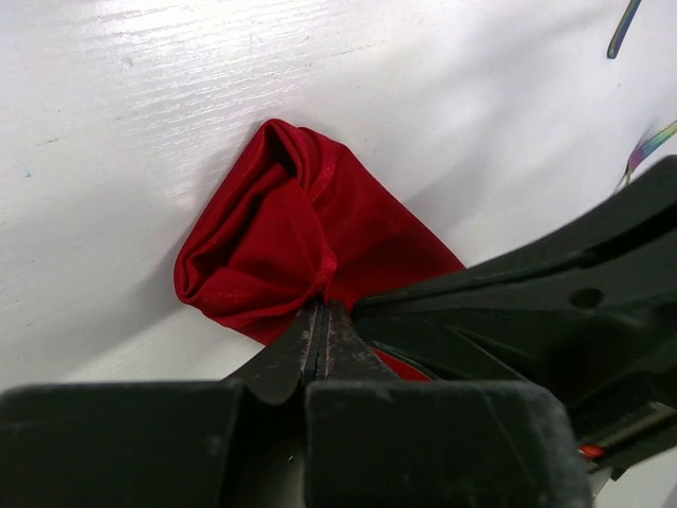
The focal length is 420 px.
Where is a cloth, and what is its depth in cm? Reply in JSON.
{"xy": [299, 227], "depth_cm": 15.0}
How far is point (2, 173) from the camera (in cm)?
11.1
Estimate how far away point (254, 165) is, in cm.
15.0
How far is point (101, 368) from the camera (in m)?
0.15
